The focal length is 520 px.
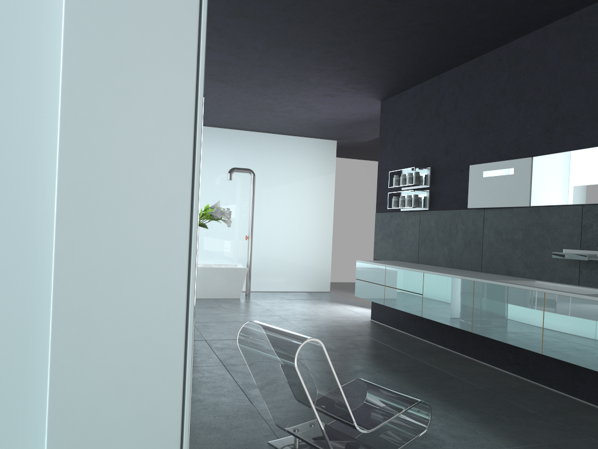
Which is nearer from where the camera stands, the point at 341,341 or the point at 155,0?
the point at 155,0

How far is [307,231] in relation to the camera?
12678 millimetres

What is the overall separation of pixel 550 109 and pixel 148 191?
509cm

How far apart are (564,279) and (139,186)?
15.7 ft

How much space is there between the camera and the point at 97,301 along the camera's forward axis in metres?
1.49

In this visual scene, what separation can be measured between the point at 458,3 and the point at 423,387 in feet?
12.4

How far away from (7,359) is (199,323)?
7.29m

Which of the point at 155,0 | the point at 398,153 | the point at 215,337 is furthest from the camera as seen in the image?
the point at 398,153

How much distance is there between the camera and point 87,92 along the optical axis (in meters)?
1.46

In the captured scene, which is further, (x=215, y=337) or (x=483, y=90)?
(x=215, y=337)

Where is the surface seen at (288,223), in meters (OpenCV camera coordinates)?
(-0.26, -0.29, 12.51)

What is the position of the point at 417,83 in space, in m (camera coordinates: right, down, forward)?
(1.78, -2.29, 7.80)

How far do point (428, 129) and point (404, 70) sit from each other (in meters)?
0.93

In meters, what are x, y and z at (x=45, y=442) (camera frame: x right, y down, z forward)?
(-0.71, 0.58, 1.45)

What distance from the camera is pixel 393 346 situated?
695 centimetres

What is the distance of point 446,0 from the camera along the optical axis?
504 centimetres

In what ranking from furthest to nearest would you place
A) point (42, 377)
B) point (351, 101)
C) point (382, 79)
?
point (351, 101) > point (382, 79) > point (42, 377)

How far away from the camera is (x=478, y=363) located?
619 centimetres

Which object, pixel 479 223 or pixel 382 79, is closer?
pixel 479 223

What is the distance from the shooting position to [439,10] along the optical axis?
17.2 feet

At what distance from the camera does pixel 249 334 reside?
333 centimetres

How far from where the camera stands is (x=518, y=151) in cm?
582

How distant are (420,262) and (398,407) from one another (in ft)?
13.9
